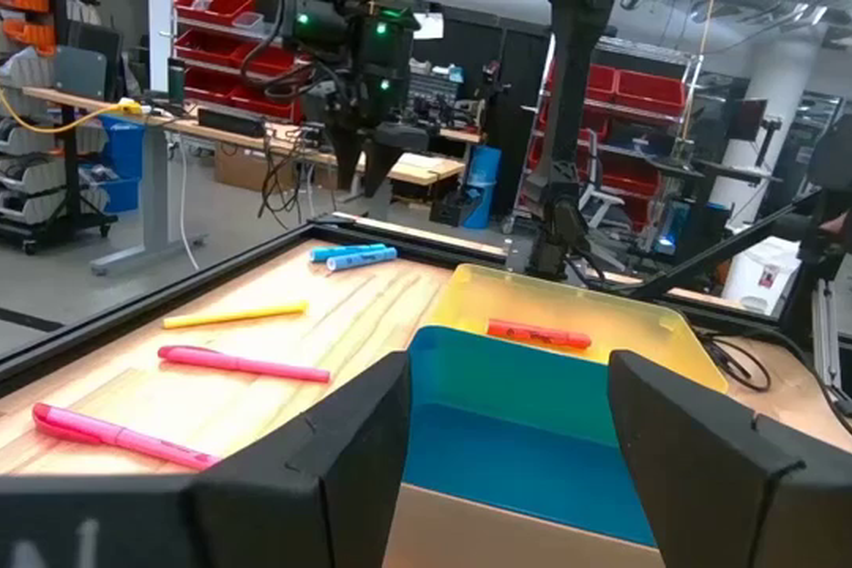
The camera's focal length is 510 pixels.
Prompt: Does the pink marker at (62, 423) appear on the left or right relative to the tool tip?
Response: Left

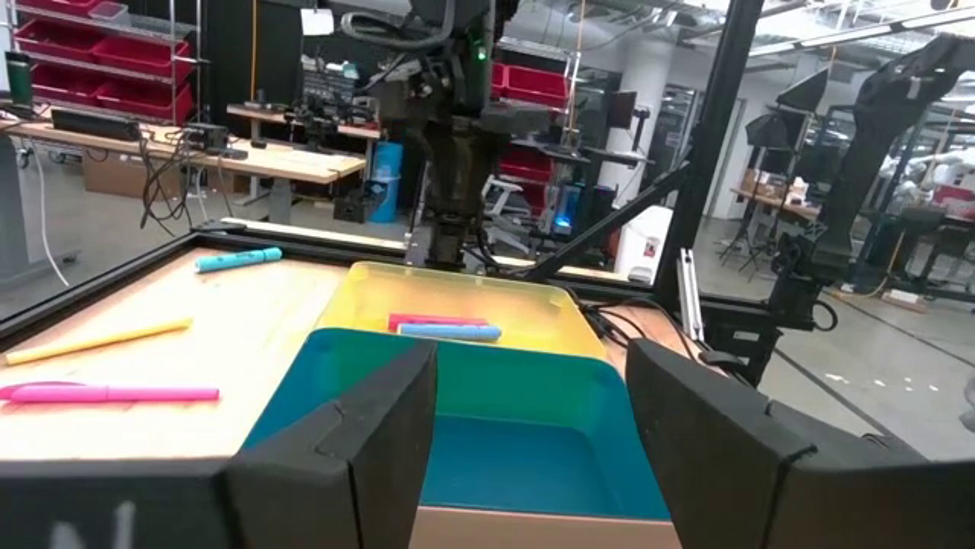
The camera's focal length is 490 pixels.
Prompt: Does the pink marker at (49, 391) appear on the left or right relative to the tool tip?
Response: Left

